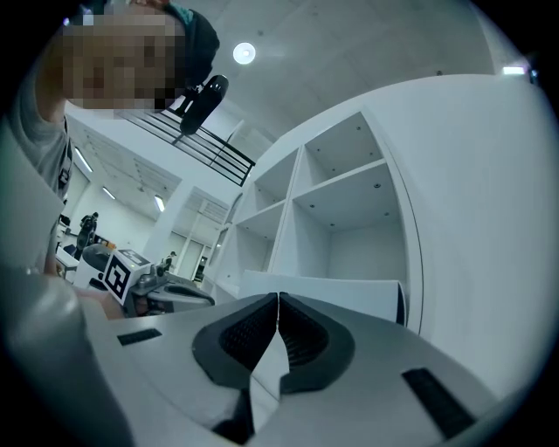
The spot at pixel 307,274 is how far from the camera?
0.372m

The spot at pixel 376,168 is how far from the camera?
0.220m

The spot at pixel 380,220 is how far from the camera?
0.352m

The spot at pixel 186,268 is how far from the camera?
5.058m

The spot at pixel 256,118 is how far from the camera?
2.959m

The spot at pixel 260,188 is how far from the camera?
0.838m

